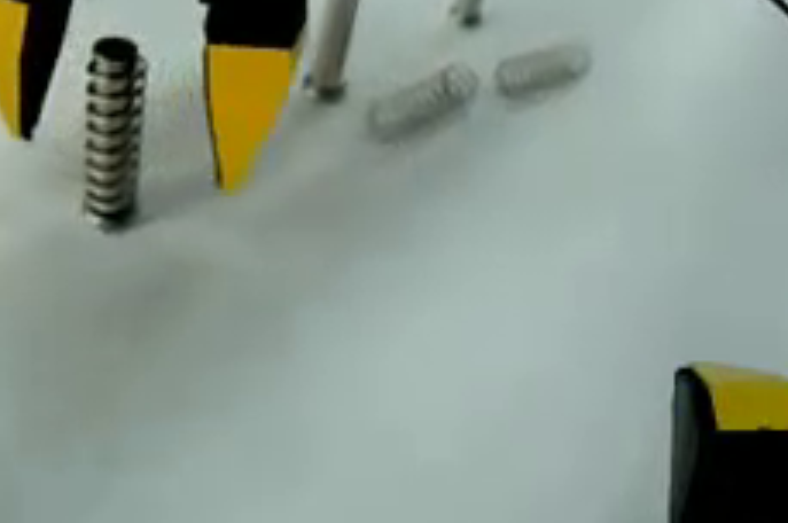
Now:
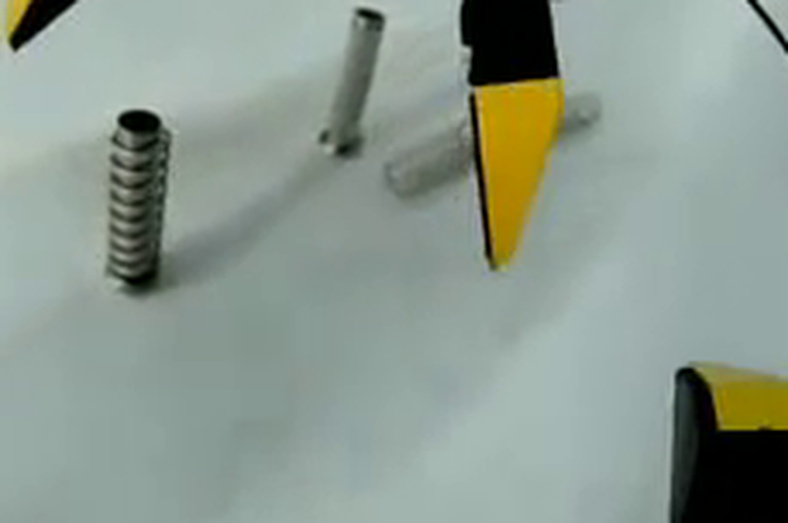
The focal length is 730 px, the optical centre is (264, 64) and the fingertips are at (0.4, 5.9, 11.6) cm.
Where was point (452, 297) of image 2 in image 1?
[439, 248]
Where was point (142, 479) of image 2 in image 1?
[122, 425]
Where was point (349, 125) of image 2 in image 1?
[332, 68]
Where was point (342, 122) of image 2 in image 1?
[325, 65]
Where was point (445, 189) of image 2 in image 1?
[429, 135]
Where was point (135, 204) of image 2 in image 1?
[112, 134]
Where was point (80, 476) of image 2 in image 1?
[60, 422]
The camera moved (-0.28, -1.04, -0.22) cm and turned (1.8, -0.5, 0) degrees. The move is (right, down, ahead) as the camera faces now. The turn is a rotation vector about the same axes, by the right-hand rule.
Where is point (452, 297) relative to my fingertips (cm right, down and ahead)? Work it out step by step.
Same point in image 1: (439, 248)
Lens distortion: too large to triangulate
Depth ~ 22.0 cm
Right of the camera ~ 6.0 cm
Down from the camera ~ 7.5 cm
From the fingertips = (right, down, depth) - fingertips = (6.0, 7.5, 22.0) - (0.4, 5.9, 11.6) = (5.6, 1.6, 10.4) cm
Between the fingers? no
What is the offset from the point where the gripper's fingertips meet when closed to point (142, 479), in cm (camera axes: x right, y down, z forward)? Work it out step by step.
Same point in image 1: (122, 425)
Lens distortion: too large to triangulate
Depth ~ 15.3 cm
Right of the camera ~ -2.9 cm
Down from the camera ~ 10.0 cm
From the fingertips = (right, down, depth) - fingertips = (-2.9, 10.0, 15.3) - (0.4, 5.9, 11.6) = (-3.3, 4.1, 3.7) cm
Between the fingers? no
